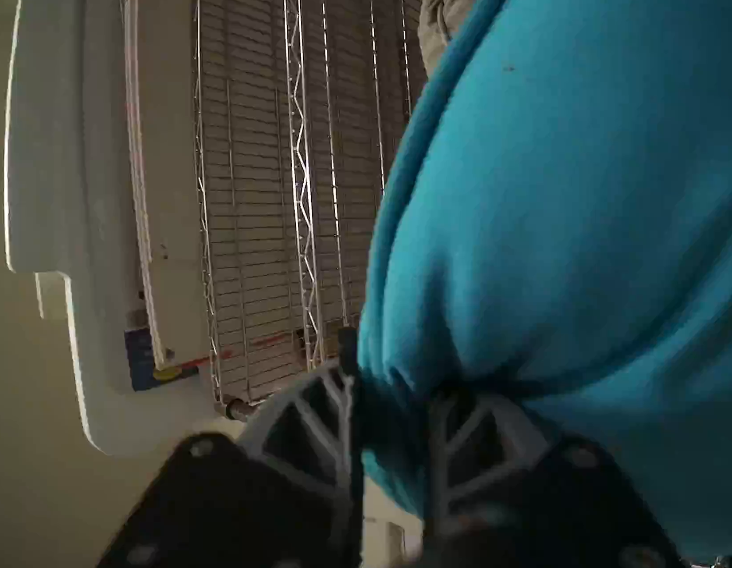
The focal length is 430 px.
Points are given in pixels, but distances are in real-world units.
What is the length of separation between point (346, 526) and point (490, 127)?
0.258 feet

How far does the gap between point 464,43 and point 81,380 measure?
685 millimetres

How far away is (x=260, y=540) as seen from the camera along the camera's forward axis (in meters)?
0.06

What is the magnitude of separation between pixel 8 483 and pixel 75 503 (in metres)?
0.28

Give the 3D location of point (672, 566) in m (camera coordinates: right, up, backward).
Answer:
(0.043, -0.041, -0.053)

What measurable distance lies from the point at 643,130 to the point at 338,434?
0.09m

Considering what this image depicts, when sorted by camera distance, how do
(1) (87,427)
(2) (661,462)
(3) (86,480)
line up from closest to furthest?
(2) (661,462)
(1) (87,427)
(3) (86,480)

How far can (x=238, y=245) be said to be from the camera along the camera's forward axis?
2.246 ft

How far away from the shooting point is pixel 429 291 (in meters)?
0.10

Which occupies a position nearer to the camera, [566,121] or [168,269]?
[566,121]

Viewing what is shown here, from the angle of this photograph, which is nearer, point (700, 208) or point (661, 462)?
point (700, 208)

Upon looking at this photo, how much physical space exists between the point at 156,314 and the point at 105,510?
1575 millimetres

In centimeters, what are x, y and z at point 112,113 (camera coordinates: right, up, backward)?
(-37.6, 24.6, -59.5)

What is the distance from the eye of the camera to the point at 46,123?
54.0 cm

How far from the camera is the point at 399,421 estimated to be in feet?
0.34

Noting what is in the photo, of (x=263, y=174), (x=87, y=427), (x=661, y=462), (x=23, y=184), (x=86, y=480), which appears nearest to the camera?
(x=661, y=462)

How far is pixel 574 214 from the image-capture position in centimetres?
8.3

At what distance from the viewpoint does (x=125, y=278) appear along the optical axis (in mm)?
627

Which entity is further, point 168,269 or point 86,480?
point 86,480

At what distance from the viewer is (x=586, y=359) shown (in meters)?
0.09

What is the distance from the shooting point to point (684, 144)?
0.243 ft

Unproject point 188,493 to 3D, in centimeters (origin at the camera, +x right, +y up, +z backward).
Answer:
(-3.0, -3.5, -7.2)

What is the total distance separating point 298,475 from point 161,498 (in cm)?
2.3
